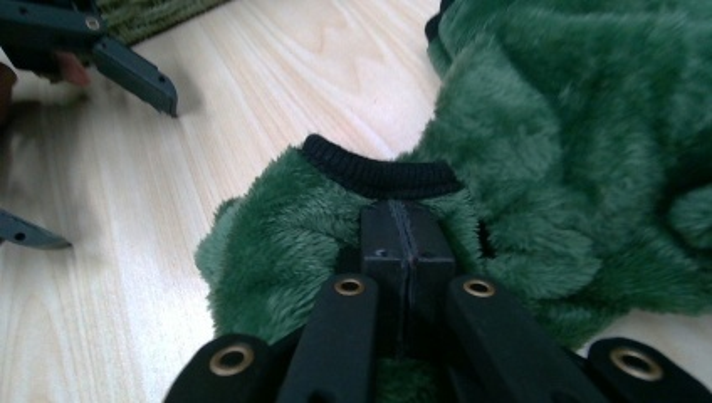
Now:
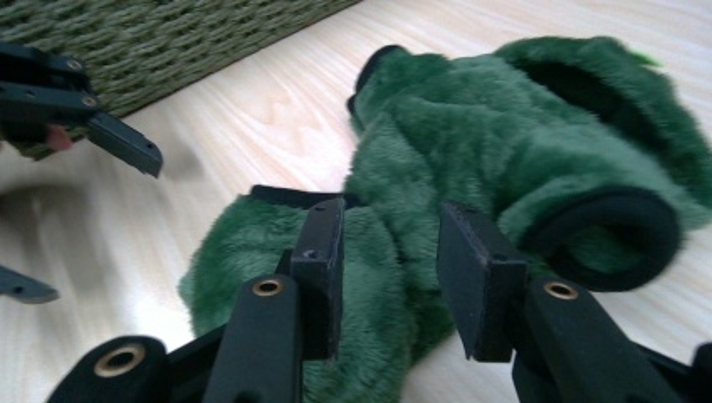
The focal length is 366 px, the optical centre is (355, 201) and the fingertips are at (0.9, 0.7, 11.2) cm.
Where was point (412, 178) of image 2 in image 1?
[527, 130]
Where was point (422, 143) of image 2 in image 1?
[546, 77]
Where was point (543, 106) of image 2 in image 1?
out of view
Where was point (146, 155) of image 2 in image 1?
[159, 90]
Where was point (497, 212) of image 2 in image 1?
[677, 191]
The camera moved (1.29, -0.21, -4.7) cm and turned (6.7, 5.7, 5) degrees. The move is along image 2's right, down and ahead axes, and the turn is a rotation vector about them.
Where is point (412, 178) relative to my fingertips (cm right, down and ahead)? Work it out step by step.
In image 1: (527, 130)
Lens distortion: small
Corrected for the turn = (527, 130) rotated by (-6.7, -5.7, -5) degrees = (477, 163)
Disparity in x = 477 - 412 = 65 px
Pixels from centre = 477 - 355 = 122 px
Depth = (focal length × move right - pixels from centre × move ahead) / disparity = (366 × 1.29 - 122 × (-4.7)) / 65 = (472.14 - (-573.4)) / 65 = 1045.54 / 65 = 16.1 cm
Right of the camera = (x - centre x) × depth / focal length = (412 - 355) × 16.1 / 366 = 2.5 cm
Down from the camera = (y - centre y) × depth / focal length = (178 - 201) × 16.1 / 366 = -1.0 cm
Offset = (right, down, depth) - fingertips = (2.5, -1.0, 16.1) - (0.9, 0.7, 11.2) = (1.6, -1.7, 4.9) cm
Would closing now pinch that exact spot? no
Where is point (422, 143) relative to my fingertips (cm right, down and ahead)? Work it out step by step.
In image 1: (546, 77)
Lens distortion: small
Corrected for the turn = (546, 77) rotated by (-6.7, -5.7, -5) degrees = (488, 114)
Disparity in x = 488 - 422 = 66 px
Pixels from centre = 488 - 355 = 133 px
Depth = (focal length × move right - pixels from centre × move ahead) / disparity = (366 × 1.29 - 133 × (-4.7)) / 66 = (472.14 - (-625.1)) / 66 = 1097.24 / 66 = 16.6 cm
Right of the camera = (x - centre x) × depth / focal length = (422 - 355) × 16.6 / 366 = 3.0 cm
Down from the camera = (y - centre y) × depth / focal length = (143 - 201) × 16.6 / 366 = -2.6 cm
Offset = (right, down, depth) - fingertips = (3.0, -2.6, 16.6) - (0.9, 0.7, 11.2) = (2.1, -3.3, 5.4) cm
Would closing now pinch that exact spot? no
